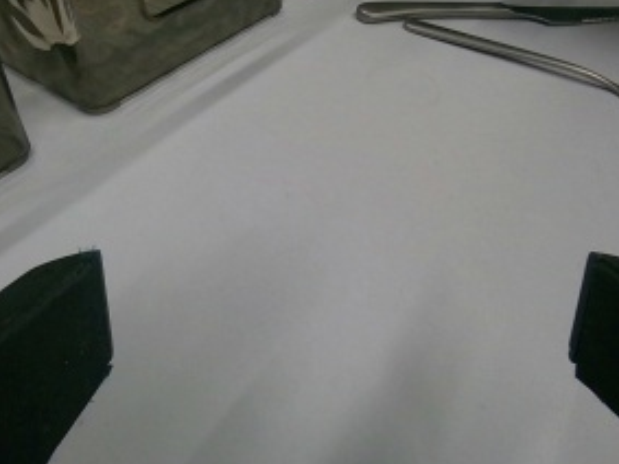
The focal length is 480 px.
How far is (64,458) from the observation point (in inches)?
4.73

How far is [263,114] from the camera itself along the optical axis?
0.225 meters

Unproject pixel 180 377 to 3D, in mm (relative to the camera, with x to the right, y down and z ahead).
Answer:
(-38, 43, 138)

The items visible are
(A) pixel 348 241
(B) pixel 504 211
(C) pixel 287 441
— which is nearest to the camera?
(C) pixel 287 441

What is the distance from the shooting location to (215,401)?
5.31 inches

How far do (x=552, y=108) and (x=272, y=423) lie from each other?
0.736 feet

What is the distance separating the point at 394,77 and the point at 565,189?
0.342 feet

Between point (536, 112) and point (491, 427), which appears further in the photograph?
point (536, 112)

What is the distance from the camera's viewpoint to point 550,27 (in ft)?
1.072

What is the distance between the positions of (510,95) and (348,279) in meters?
0.163

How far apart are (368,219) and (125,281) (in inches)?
3.66

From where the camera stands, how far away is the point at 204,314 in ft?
0.501

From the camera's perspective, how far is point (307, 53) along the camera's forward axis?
26.6 centimetres

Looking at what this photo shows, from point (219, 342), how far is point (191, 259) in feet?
0.112

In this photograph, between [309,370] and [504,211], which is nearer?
[309,370]

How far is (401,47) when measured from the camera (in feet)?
0.931

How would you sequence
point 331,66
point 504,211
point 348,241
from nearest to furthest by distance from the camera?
point 348,241 → point 504,211 → point 331,66

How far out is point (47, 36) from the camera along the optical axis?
19.1cm

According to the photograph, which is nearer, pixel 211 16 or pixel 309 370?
pixel 309 370

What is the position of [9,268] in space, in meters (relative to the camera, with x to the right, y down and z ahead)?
(-0.100, 0.012, 0.155)

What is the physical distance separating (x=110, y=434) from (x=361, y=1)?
299 mm

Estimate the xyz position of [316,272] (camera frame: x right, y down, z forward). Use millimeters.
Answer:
(2, 14, 169)

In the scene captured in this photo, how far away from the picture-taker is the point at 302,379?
142 millimetres
